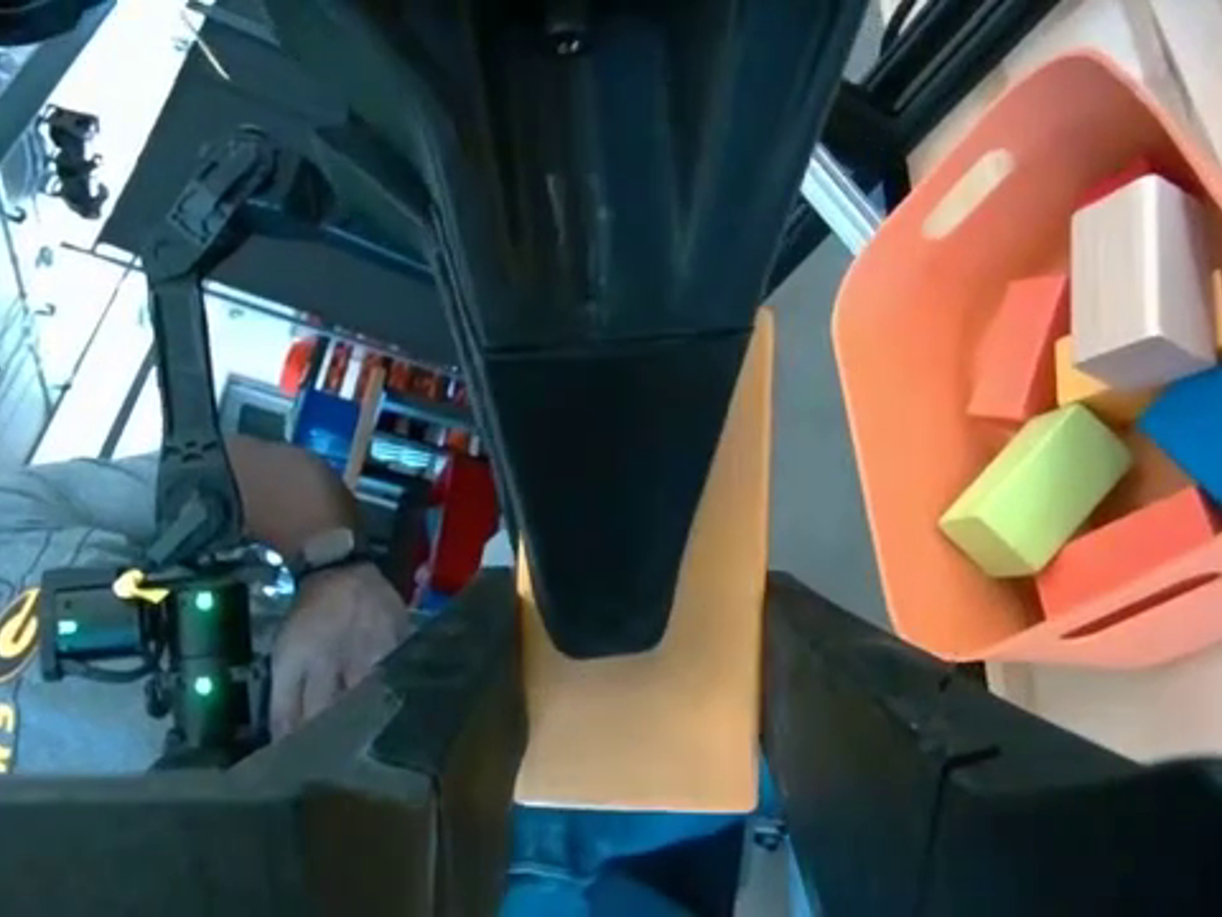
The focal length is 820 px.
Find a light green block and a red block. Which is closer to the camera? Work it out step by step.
Light green block: at (1045, 482), depth ≈ 29.2 cm
Red block: at (1011, 396), depth ≈ 33.3 cm
Comparison: 29.2 < 33.3
Closer to the camera: light green block
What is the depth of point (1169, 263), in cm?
25.9
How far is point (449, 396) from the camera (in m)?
3.139
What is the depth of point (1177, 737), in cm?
26.8
